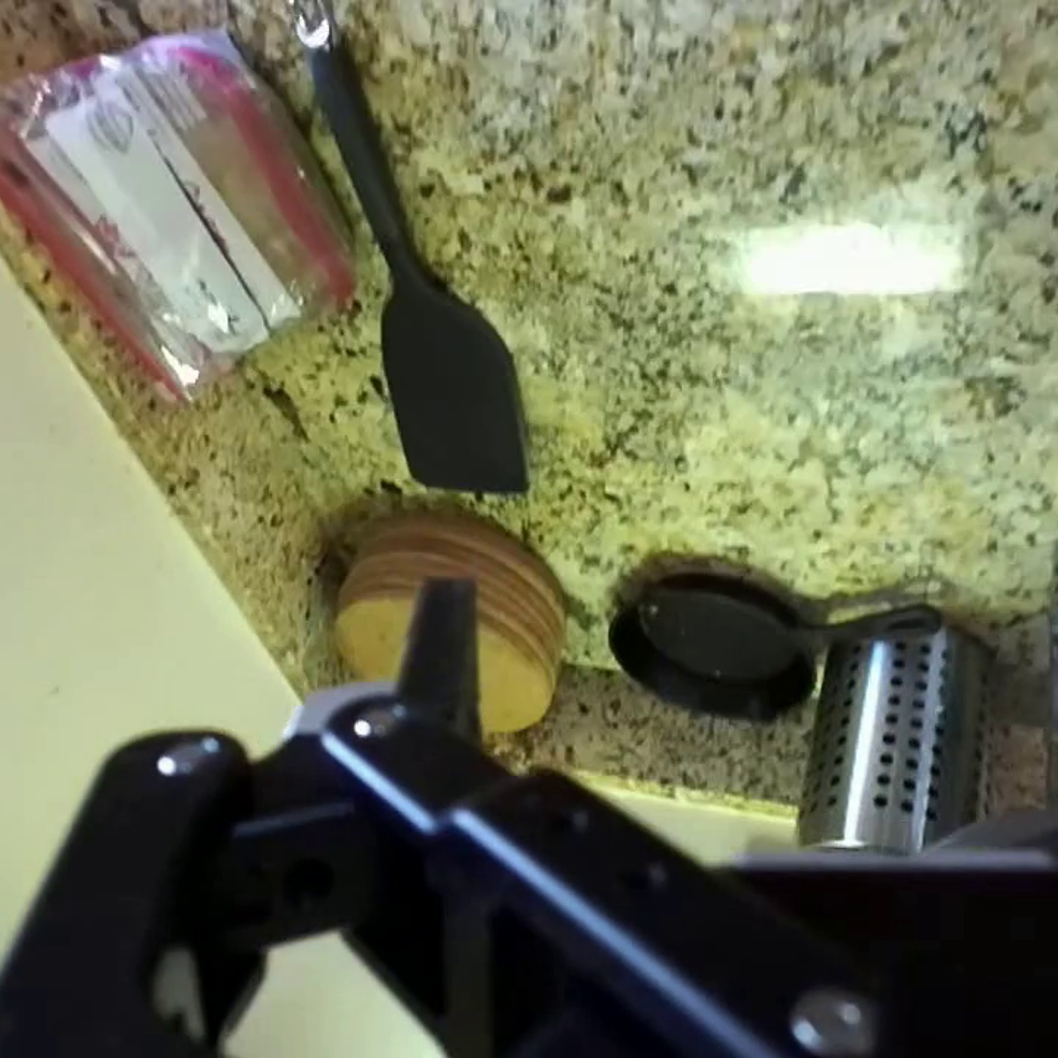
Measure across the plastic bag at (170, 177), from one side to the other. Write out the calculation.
Real size ~ 15.7 cm
Opposite edges: (60, 269), (272, 94)
Size in the image = sqrt((272 - 60)**2 + (269 - 94)**2) = 275 px
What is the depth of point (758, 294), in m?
0.596
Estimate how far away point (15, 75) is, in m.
0.580
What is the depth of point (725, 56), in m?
0.503
